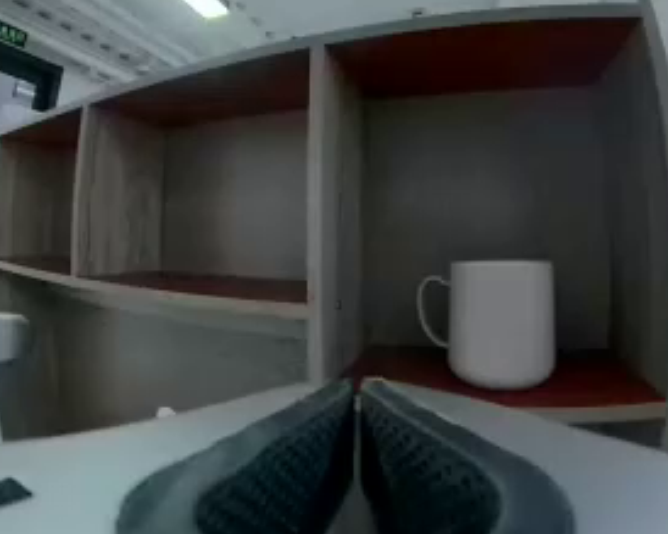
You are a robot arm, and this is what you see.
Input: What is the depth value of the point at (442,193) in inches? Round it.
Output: Around 14 inches
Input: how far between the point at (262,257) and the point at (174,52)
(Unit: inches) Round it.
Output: Around 133 inches
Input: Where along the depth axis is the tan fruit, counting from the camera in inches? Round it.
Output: I'd need a view that shows the tan fruit, and this one doesn't.
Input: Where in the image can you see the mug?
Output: (501,323)
